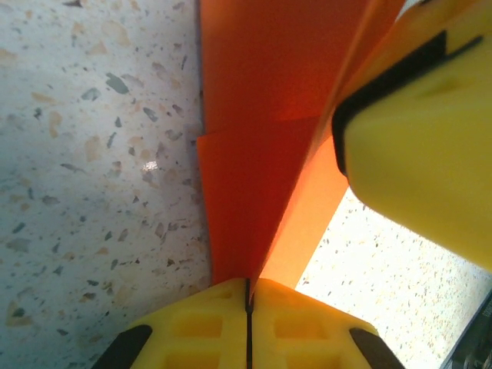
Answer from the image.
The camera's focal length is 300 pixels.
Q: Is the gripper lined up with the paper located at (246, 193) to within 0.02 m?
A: No.
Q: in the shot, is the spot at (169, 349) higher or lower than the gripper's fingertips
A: Lower.
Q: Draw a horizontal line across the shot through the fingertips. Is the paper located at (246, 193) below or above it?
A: Above.
